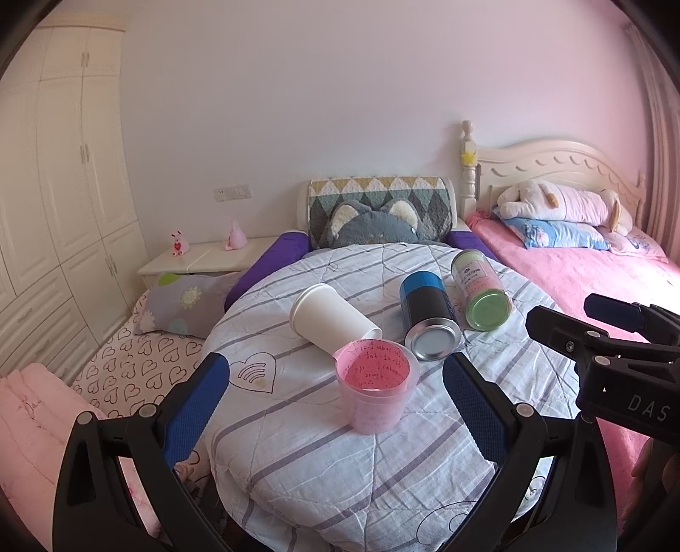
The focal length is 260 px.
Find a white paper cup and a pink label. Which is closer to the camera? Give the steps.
White paper cup: pixel (322, 317), depth ≈ 28.9 cm
Pink label: pixel (376, 364), depth ≈ 23.8 cm
Compare the depths: 23.8 < 28.9
Answer: pink label
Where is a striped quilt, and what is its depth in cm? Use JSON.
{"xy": [305, 483], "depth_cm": 16.7}
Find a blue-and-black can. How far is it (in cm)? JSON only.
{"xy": [433, 332], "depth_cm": 26.1}
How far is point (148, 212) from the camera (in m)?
1.570
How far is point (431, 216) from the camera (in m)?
1.111
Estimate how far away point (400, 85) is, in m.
1.020
